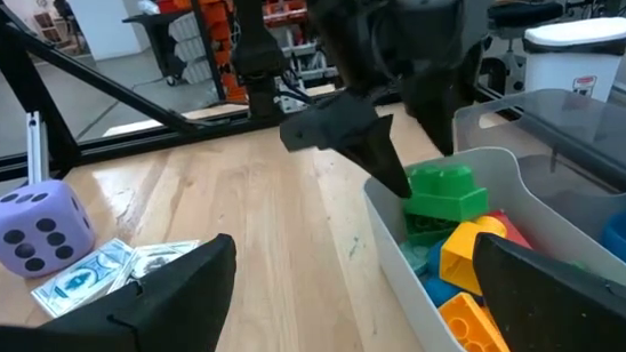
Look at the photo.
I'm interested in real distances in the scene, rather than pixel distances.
The distance of the spot at pixel column 616, row 252 from the spot at pixel column 482, row 176 is about 117 mm.
The camera sees the spot at pixel column 256, row 92 at a depth of 656 mm.
Comparing the spot at pixel column 261, row 183 with the spot at pixel column 482, row 176, the object at greater depth is the spot at pixel column 261, row 183.
The z-distance from the camera to the spot at pixel column 41, row 196 is 399 mm.
The nearer to the camera, of the spot at pixel column 616, row 252 and the spot at pixel column 203, row 174, is the spot at pixel column 616, row 252.
From where the picture was taken, the spot at pixel column 609, row 284 is about 70 mm away.
The direct distance between the spot at pixel column 256, row 92 and the spot at pixel column 203, row 174 works out to 186 mm.
